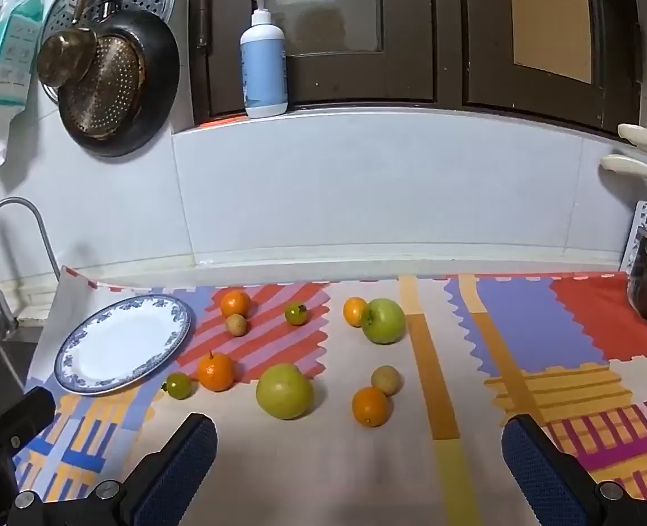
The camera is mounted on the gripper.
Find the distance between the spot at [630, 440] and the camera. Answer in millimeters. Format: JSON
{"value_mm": 192}

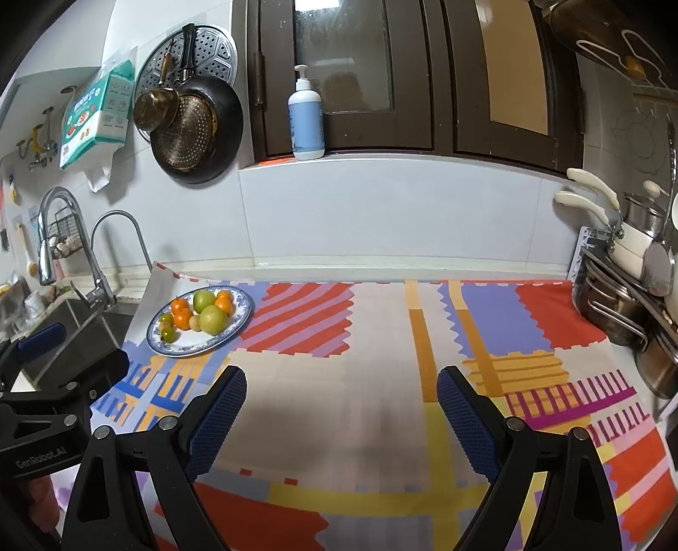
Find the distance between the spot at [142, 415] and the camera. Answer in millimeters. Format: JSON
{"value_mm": 242}

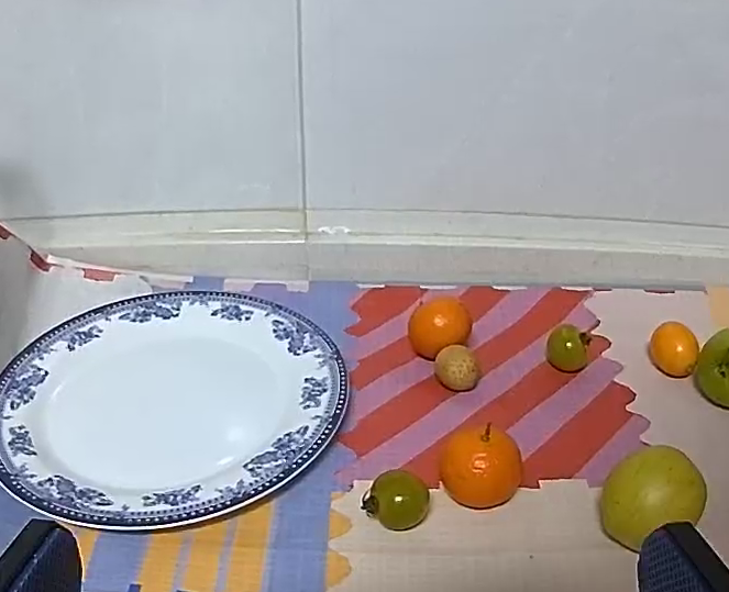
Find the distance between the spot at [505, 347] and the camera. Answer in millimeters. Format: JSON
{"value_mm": 427}

